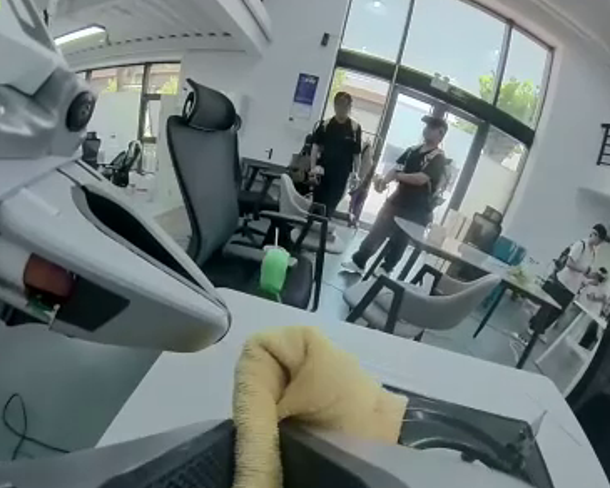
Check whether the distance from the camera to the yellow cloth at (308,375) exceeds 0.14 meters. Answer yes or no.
No.
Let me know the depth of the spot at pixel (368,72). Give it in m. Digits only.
3.71
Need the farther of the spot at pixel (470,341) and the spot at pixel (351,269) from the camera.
spot at pixel (351,269)
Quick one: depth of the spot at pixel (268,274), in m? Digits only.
0.73
